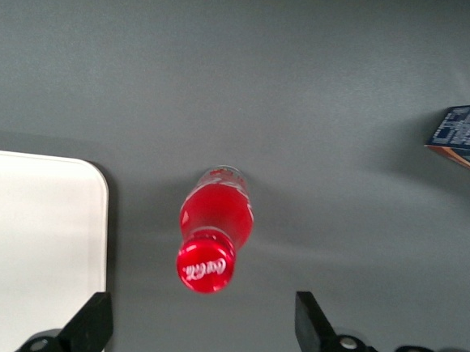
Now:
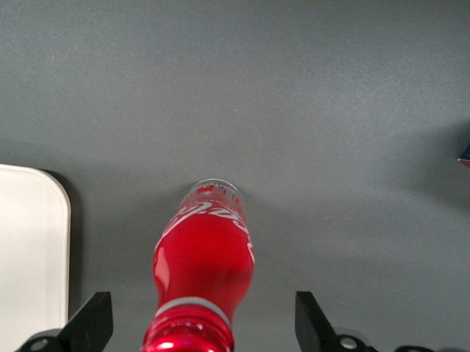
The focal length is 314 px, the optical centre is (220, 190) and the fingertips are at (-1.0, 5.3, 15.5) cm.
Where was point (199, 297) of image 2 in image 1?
[211, 227]
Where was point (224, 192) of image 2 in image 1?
[231, 173]
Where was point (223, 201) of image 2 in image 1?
[230, 179]
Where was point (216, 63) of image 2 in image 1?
[224, 72]
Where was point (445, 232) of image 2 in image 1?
[417, 207]
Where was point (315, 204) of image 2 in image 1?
[307, 185]
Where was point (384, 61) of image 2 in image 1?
[360, 66]
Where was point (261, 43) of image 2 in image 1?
[259, 54]
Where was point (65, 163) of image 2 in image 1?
[103, 155]
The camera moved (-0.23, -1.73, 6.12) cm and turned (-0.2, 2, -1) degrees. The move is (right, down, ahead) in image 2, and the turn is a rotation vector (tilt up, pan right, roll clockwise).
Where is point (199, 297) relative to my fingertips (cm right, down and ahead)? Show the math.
Match in image 1: (211, 227)
Lens distortion: small
Without the rotation = (211, 227) rotated by (0.2, -2, 1) degrees = (199, 226)
Disparity in y = 226 − 297 = -71 px
Pixels from centre = 226 − 190 = 36 px
Depth = (focal length × move down − pixels from centre × move ahead) ÷ disparity = (314 × (-1.73) − 36 × 6.12) ÷ (-71) = (-543.22 − 220.32) ÷ (-71) = -763.54 ÷ (-71) = 10.8 cm
Right of the camera = (x − centre x) × depth ÷ focal length = (199 − 220) × 10.8 ÷ 314 = -0.7 cm
Down from the camera = (y − centre y) × depth ÷ focal length = (297 − 190) × 10.8 ÷ 314 = 3.7 cm
Offset = (right, down, depth) − fingertips = (-0.7, 3.7, 10.8) − (-1.0, 5.3, 15.5) = (0.3, -1.6, -4.7) cm
Would the fingertips close on that exact spot? no
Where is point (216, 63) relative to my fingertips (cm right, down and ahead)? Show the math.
Match in image 1: (224, 72)
Lens distortion: small
Without the rotation = (224, 72) rotated by (0.2, -2, 1) degrees = (215, 71)
Disparity in y = 71 − 63 = 8 px, too small to triangulate
Depth by eye ≈ 24.7 cm
Right of the camera = (x − centre x) × depth ÷ focal length = (216 − 220) × 24.7 ÷ 314 = -0.3 cm
Down from the camera = (y − centre y) × depth ÷ focal length = (63 − 190) × 24.7 ÷ 314 = -10.0 cm
Offset = (right, down, depth) − fingertips = (-0.3, -10.0, 24.7) − (-1.0, 5.3, 15.5) = (0.7, -15.3, 9.2) cm
Would the fingertips close on that exact spot? no
